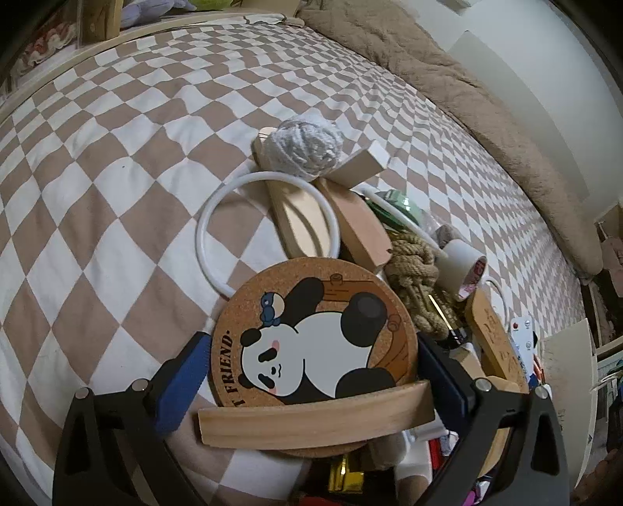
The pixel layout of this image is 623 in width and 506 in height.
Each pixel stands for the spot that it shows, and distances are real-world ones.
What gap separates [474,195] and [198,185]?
42.3 cm

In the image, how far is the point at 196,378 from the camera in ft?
0.27

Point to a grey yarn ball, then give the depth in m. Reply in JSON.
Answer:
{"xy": [303, 148], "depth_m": 0.126}

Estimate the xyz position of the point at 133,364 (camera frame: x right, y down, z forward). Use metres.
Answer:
(-0.078, 0.043, 0.079)

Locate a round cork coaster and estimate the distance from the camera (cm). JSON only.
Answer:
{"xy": [350, 295], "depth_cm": 10.1}

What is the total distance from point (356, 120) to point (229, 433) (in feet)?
1.14

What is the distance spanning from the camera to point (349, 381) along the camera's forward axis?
8.7 centimetres

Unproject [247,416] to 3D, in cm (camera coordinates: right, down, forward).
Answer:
(-2.4, 5.8, 7.8)

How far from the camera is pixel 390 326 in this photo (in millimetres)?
95

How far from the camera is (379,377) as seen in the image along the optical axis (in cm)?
8.7

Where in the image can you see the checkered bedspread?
[97, 194]

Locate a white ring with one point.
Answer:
(212, 218)

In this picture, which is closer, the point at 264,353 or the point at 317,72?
the point at 264,353

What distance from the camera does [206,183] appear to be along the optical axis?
0.453ft

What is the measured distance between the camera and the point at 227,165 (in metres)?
0.15

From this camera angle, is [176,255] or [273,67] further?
[273,67]

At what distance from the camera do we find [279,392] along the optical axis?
88 mm

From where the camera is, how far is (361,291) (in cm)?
10.1

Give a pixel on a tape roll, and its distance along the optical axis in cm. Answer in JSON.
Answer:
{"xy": [463, 264], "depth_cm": 14.0}

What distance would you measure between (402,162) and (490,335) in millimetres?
233

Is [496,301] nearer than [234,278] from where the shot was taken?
No
